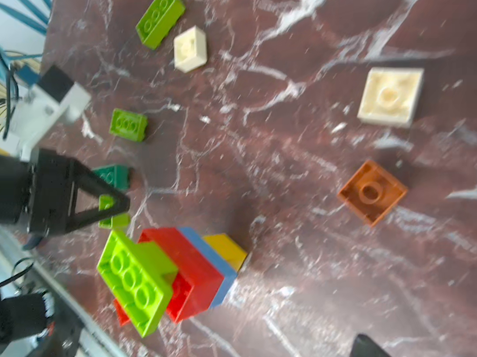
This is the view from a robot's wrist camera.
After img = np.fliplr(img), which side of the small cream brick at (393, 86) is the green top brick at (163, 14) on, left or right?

right

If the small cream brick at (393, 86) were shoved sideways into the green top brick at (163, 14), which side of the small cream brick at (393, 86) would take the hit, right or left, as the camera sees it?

left

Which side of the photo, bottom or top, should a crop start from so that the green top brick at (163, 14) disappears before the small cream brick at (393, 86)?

top

